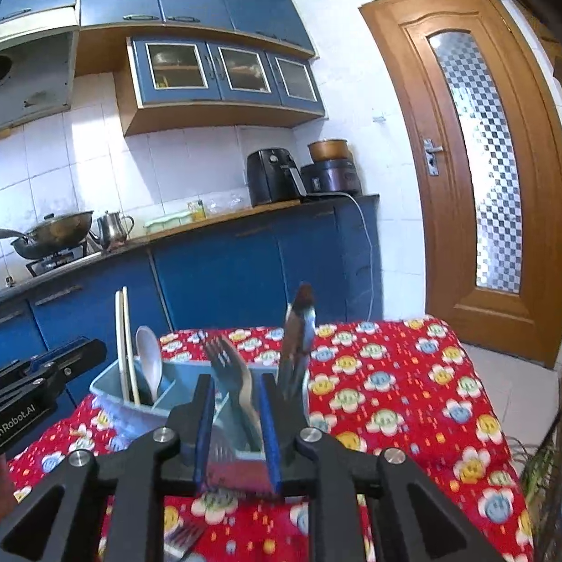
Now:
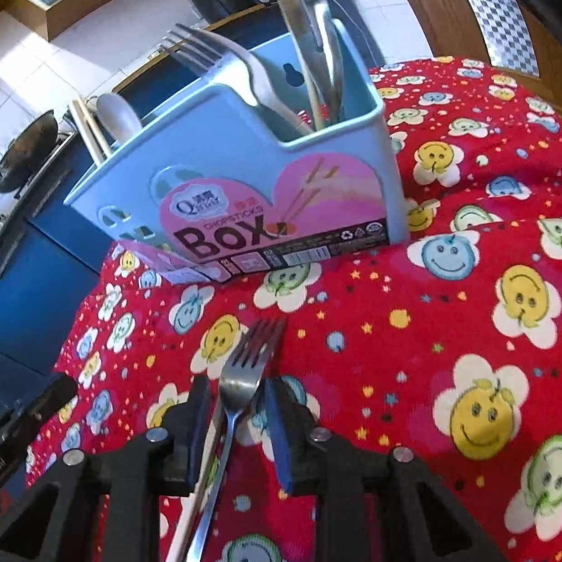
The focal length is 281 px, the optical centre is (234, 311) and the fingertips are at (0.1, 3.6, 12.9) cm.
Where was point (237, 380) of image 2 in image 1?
[170, 549]
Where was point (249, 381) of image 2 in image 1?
[177, 552]
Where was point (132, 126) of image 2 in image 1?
[156, 382]
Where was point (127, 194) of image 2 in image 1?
[130, 421]
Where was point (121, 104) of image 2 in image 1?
[154, 349]
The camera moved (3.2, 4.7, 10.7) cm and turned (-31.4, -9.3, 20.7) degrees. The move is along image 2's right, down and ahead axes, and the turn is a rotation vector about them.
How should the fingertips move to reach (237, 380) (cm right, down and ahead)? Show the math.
Same point in image 1: (170, 549)
Lens distortion: too large to triangulate
Estimated depth ≈ 12.3 cm
Right of the camera = (x − centre x) × depth ÷ focal length = (237 − 234) × 12.3 ÷ 281 = 0.1 cm
Down from the camera = (y − centre y) × depth ÷ focal length = (380 − 311) × 12.3 ÷ 281 = 3.0 cm
From the fingertips = (right, down, depth) − fingertips = (0.1, 3.0, 12.3) − (0.1, 3.6, 12.9) = (0.0, -0.6, -0.6) cm
Between the fingers? yes
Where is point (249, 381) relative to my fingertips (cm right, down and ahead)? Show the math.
Same point in image 1: (177, 552)
Lens distortion: too large to triangulate
Estimated depth ≈ 12.0 cm
Right of the camera = (x − centre x) × depth ÷ focal length = (249 − 234) × 12.0 ÷ 281 = 0.6 cm
Down from the camera = (y − centre y) × depth ÷ focal length = (381 − 311) × 12.0 ÷ 281 = 3.0 cm
From the fingertips = (right, down, depth) − fingertips = (0.6, 3.0, 12.0) − (0.1, 3.6, 12.9) = (0.5, -0.6, -0.9) cm
Between the fingers? yes
